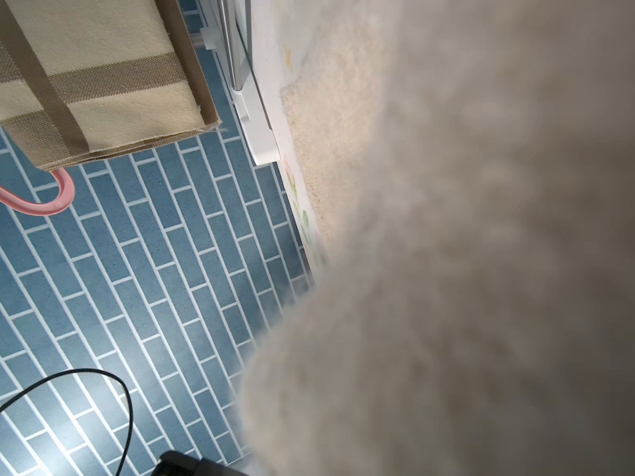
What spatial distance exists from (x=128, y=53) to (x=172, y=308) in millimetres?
427

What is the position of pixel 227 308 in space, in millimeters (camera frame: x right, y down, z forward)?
(-199, 149, 610)

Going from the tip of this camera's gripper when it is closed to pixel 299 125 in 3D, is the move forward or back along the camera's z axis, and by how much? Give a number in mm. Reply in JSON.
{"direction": "forward", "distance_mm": 104}

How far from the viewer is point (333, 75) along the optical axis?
12.6 centimetres

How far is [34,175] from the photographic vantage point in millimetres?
501

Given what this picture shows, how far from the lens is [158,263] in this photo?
565mm

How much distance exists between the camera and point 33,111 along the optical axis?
34.4 centimetres

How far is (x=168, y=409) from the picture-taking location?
1.990 ft

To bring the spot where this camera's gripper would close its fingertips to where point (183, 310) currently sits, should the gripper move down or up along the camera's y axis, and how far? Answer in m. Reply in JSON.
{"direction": "down", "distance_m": 0.093}

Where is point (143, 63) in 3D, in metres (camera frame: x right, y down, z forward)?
(-0.214, -0.201, 0.352)

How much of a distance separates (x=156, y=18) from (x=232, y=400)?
2.224 feet

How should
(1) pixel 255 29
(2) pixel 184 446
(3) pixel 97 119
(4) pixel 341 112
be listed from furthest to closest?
(2) pixel 184 446 → (3) pixel 97 119 → (1) pixel 255 29 → (4) pixel 341 112

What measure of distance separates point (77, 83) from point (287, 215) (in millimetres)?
372

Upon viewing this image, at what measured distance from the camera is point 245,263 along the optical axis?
60.8cm

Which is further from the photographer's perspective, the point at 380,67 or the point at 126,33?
the point at 126,33

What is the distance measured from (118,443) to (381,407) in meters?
0.77

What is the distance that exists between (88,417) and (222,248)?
41.6 centimetres

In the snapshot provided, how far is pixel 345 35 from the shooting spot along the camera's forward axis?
0.351 ft

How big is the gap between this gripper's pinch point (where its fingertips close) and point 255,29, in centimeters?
37.9

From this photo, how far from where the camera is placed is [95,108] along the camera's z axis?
0.36 m

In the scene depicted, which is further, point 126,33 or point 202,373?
point 202,373

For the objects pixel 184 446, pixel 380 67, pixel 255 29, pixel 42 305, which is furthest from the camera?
pixel 184 446

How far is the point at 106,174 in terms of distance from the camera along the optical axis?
20.66 inches

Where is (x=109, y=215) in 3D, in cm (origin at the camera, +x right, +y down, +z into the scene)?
(-39.2, -3.8, 53.4)

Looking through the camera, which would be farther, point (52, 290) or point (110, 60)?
point (52, 290)

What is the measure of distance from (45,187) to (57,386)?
357 mm

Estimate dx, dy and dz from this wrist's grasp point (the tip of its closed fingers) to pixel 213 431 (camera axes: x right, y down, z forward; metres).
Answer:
(-0.252, 0.375, 0.545)
